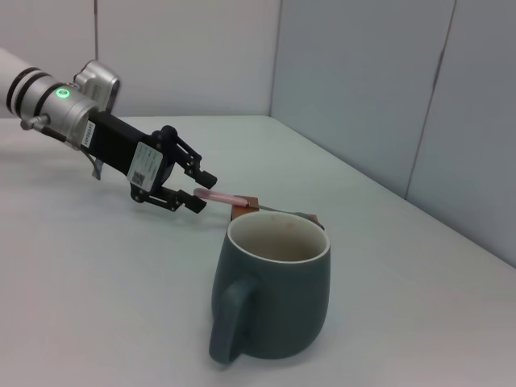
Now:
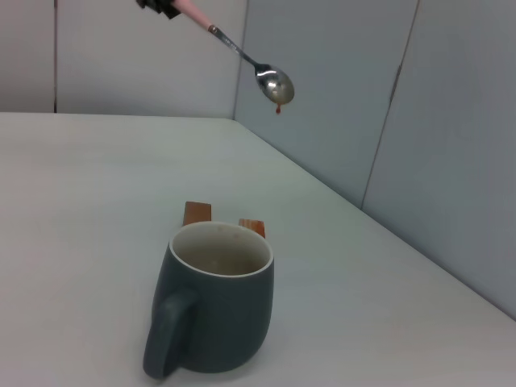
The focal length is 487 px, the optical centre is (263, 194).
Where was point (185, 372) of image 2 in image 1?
[247, 359]
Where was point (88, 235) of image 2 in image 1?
[142, 231]
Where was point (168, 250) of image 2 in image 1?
[227, 239]
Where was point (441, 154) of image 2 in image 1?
[490, 138]
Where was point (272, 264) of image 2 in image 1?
[329, 250]
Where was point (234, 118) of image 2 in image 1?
[270, 114]
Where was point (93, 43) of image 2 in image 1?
[132, 48]
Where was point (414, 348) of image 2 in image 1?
[473, 333]
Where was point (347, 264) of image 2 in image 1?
[397, 253]
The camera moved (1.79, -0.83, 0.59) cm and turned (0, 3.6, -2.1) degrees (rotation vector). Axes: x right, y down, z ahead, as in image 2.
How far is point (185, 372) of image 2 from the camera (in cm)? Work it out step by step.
In image 1: (247, 359)
Lens distortion: small
Without the rotation = (247, 359) rotated by (0, -3.6, 2.1) degrees = (210, 358)
Disparity in x = 210 - 185 = 25 px
Pixels from centre = 210 - 263 = -53 px
Depth = (focal length * move right - pixels from centre * move ahead) / disparity = (487 * 1.79 - (-53) * 0.59) / 25 = (871.73 - (-31.27)) / 25 = 903 / 25 = 36.1 cm
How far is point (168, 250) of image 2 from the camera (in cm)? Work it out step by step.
In image 1: (227, 239)
Lens distortion: small
Without the rotation = (227, 239) rotated by (0, -3.6, 2.1) degrees = (194, 237)
Disparity in x = 194 - 168 = 26 px
Pixels from centre = 194 - 263 = -69 px
Depth = (focal length * move right - pixels from centre * move ahead) / disparity = (487 * 1.79 - (-69) * 0.59) / 26 = (871.73 - (-40.71)) / 26 = 912.44 / 26 = 35.1 cm
